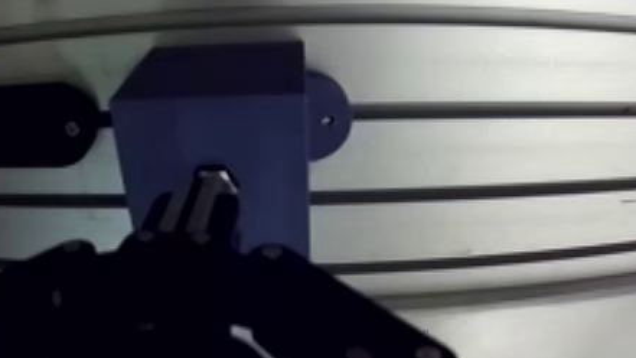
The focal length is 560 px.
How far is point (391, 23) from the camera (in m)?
0.26
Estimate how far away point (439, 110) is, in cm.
28.2
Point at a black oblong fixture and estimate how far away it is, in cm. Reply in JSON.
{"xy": [20, 124], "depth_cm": 26.5}
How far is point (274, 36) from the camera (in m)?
0.26
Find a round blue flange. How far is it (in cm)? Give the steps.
Location: (330, 111)
Edges: (327, 77), (332, 152)
Apparent size = √((332 − 327)² + (152 − 77)²) = 75 px
Real size ≈ 3.7 cm
Distance = focal length × real size / apparent size = 560 × 3.7 / 75 = 27.6 cm
